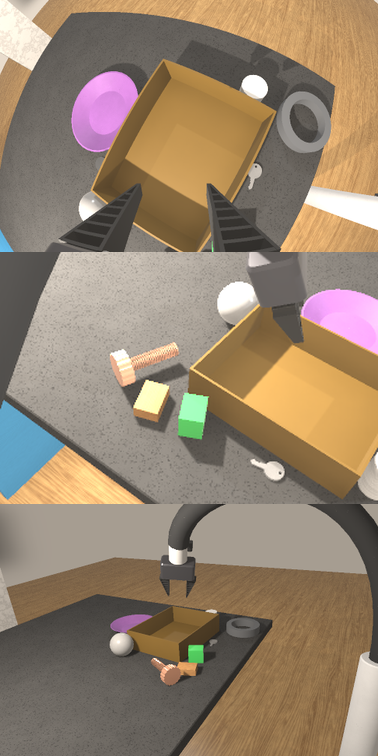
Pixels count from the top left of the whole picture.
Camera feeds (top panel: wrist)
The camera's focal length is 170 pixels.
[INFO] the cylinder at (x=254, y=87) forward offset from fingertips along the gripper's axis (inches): 5
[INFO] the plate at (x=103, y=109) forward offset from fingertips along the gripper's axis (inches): 8
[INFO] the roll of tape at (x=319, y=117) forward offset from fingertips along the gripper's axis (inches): 6
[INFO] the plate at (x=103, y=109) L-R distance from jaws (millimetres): 161 left
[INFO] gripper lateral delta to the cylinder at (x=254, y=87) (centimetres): 11 right
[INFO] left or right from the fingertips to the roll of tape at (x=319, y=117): right
